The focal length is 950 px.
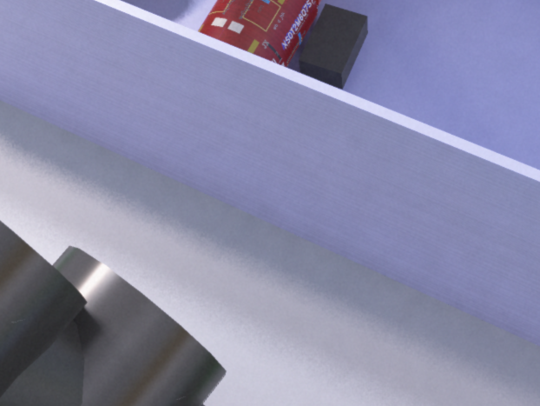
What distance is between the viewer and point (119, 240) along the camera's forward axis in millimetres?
663

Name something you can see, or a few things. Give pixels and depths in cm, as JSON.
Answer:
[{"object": "block", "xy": [333, 45], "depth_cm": 67.8}]

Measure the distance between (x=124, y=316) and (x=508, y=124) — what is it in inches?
17.14

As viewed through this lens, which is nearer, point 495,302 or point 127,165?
point 495,302

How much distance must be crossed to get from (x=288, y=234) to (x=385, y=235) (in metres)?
0.103

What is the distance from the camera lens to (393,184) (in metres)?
0.494

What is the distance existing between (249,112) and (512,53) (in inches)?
10.55

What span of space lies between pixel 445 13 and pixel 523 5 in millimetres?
57

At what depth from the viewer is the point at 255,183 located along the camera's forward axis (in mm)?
599

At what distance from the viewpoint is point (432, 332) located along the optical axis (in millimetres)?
615

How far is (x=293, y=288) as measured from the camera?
636 mm

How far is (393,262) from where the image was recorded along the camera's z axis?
602 millimetres

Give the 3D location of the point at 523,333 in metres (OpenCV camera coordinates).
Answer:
(0.160, 0.082, 0.598)

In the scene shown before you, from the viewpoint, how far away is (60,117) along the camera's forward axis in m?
0.681

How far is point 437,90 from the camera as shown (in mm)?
680

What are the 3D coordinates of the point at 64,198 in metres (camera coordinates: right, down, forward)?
(-0.147, -0.003, 0.680)

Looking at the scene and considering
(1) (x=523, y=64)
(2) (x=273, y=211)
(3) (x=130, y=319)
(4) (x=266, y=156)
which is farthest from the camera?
(1) (x=523, y=64)

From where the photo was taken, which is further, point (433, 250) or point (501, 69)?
point (501, 69)
